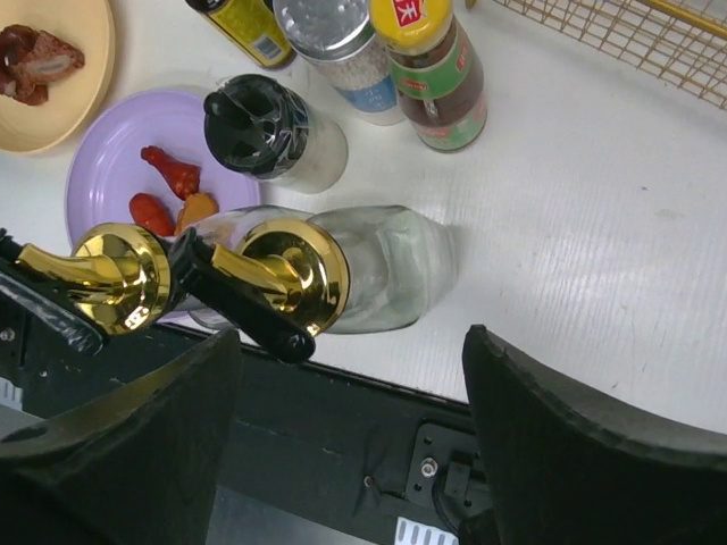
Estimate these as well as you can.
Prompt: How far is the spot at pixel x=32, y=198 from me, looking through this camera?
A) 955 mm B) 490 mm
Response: B

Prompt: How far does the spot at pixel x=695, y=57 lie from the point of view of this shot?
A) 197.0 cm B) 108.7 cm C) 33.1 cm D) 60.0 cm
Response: C

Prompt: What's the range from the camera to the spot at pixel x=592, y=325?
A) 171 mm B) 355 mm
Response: B

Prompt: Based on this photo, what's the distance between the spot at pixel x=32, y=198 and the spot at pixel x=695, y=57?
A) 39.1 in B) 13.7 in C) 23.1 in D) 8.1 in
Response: C

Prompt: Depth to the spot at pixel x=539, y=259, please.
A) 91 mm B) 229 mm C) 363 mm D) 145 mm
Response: C

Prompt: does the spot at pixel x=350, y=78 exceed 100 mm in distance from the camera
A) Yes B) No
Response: A

